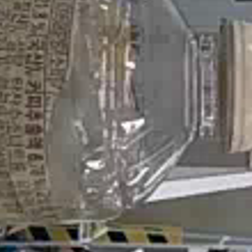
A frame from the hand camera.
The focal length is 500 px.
Prompt: Along the viewing direction, how far away is point (76, 30), in mm?
Response: 91 millimeters

Prompt: Is point (8, 182) at less than 200 millimeters from the camera? Return a boolean.
Response: true

Prompt: How far off is point (111, 94) from whoever took this picture, in mm?
Response: 96 millimeters

Prompt: In this picture, how far from the camera is point (67, 189), in mm?
Response: 102 millimeters

Prompt: Could you estimate how far point (44, 136) is from the camera, in mm?
Response: 96 millimeters

Prompt: Point (17, 81) is how far from the camera, in mm?
Response: 93 millimeters

